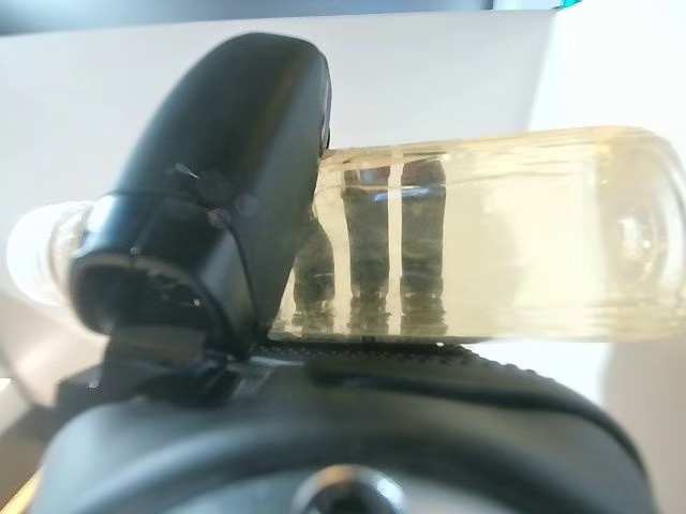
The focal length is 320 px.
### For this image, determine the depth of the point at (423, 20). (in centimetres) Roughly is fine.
24

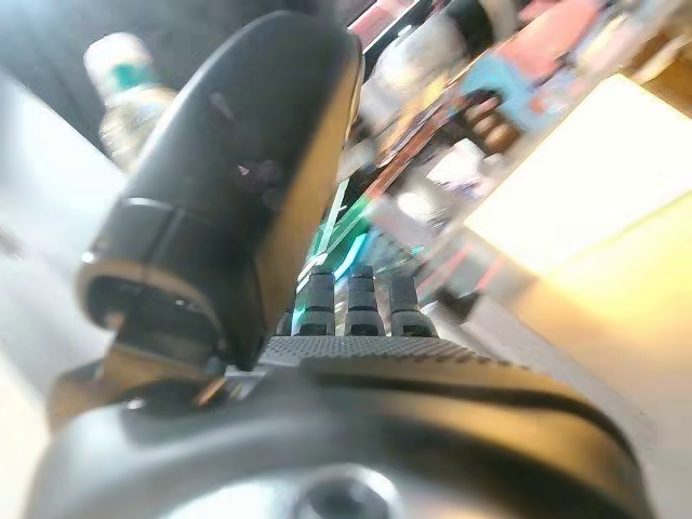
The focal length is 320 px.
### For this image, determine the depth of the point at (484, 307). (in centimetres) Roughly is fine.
38

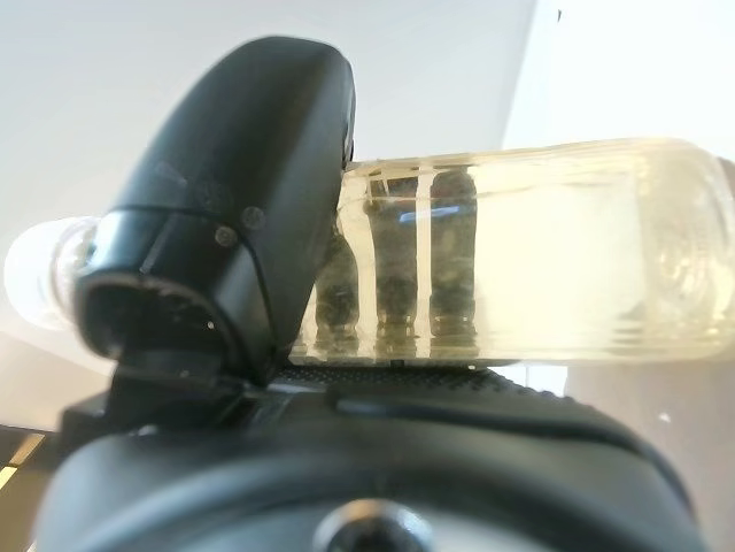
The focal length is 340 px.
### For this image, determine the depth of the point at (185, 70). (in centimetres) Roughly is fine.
27

